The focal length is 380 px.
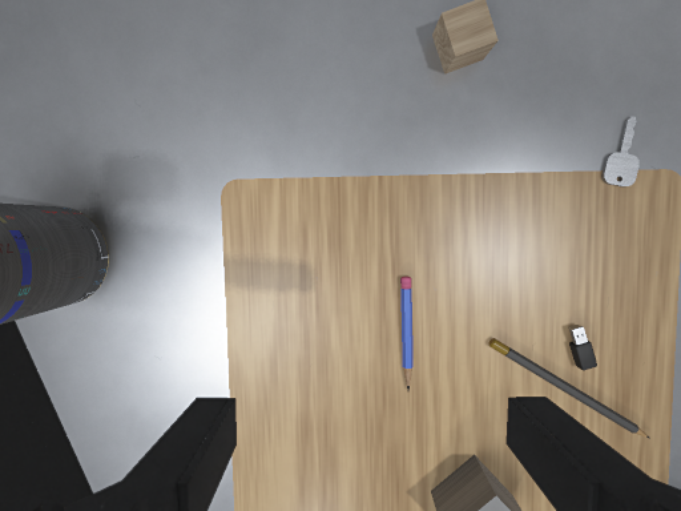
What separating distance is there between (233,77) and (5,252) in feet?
0.584

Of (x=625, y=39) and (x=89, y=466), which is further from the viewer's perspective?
(x=89, y=466)

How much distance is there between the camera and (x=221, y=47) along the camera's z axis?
0.275 meters

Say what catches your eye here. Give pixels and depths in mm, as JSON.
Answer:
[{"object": "block", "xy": [464, 35], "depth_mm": 242}, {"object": "pencil", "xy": [407, 328], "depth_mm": 279}, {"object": "plug", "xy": [581, 349], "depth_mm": 274}, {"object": "key", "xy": [621, 160], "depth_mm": 269}]

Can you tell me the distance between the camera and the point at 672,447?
28.8 cm

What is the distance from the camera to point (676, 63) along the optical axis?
0.873ft

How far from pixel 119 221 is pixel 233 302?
0.106 meters

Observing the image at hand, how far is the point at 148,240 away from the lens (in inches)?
11.32

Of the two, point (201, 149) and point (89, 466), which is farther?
point (89, 466)

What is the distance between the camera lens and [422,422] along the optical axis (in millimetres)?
292

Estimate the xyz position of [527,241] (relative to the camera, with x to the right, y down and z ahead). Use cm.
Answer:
(13.7, -1.0, 27.9)

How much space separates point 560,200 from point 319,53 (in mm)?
203

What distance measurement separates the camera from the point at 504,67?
27.0cm

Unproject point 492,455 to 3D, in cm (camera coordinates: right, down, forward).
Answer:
(11.7, 15.4, 29.3)

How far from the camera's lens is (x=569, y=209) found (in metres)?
0.276

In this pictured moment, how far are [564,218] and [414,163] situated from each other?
0.383ft

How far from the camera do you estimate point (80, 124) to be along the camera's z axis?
0.926 ft
